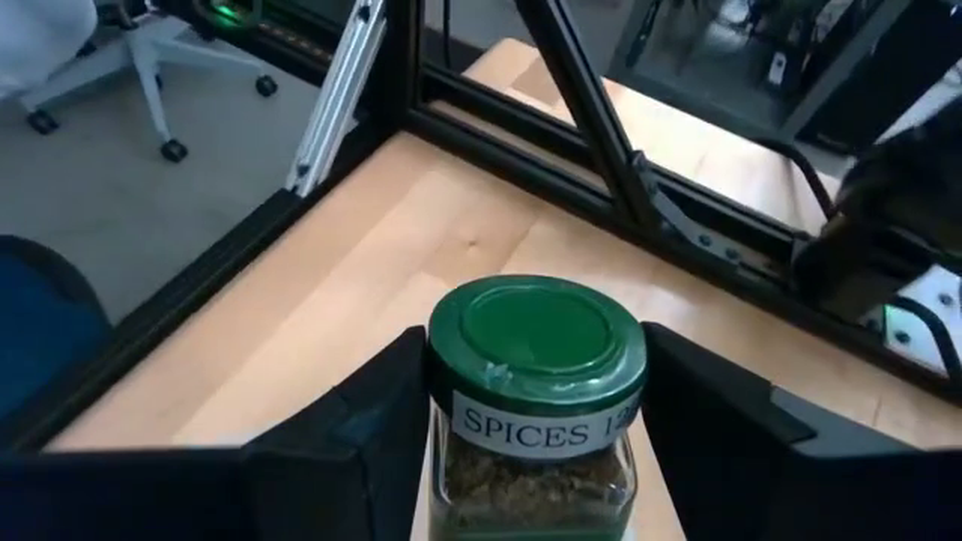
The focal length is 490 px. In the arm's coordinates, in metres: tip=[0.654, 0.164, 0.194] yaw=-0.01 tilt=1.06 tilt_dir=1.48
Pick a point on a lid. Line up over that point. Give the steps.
Lid: pixel (535, 344)
Where the gripper would land: (524, 353)
Error right in the image ≈ -0.002 m
Error up in the image ≈ -0.008 m
Image right, in the arm's axes = (cos(yaw), sin(yaw)) = (cos(-0.01), sin(-0.01)) = (1.000, -0.010)
Image up, in the arm's axes = (-sin(yaw), cos(yaw)) = (0.010, 1.000)
Move = error right × image right + error up × image up = -0.002 × (1.000, -0.010) + (-0.008) × (0.010, 1.000) = (-0.002, -0.008) m
New position = tip + move = (0.654, 0.164) + (-0.002, -0.008) = (0.652, 0.156) m
Distance to move = √((-0.002)² + (-0.008)²) = 0.008 m
Lined up already (within 0.02 m)? 0.008 < 0.02, so yes
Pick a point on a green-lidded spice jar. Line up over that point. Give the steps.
Green-lidded spice jar: pixel (535, 394)
Where the gripper would land: (524, 353)
Error right in the image ≈ -0.004 m
Error up in the image ≈ -0.019 m
Image right, in the arm's axes = (cos(yaw), sin(yaw)) = (cos(-0.01), sin(-0.01)) = (1.000, -0.010)
Image up, in the arm's axes = (-sin(yaw), cos(yaw)) = (0.010, 1.000)
Move = error right × image right + error up × image up = -0.004 × (1.000, -0.010) + (-0.019) × (0.010, 1.000) = (-0.004, -0.019) m
New position = tip + move = (0.654, 0.164) + (-0.004, -0.019) = (0.650, 0.145) m
Distance to move = √((-0.004)² + (-0.019)²) = 0.019 m
Lined up already (within 0.02 m)? 0.019 < 0.02, so yes
